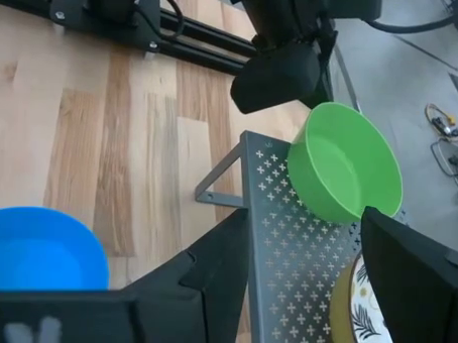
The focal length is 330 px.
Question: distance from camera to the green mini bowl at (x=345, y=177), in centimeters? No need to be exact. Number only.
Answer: 33

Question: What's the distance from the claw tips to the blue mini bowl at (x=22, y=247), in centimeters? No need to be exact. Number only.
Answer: 28

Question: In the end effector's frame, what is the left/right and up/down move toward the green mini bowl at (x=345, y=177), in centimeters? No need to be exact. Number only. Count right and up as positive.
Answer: (+6, -7)

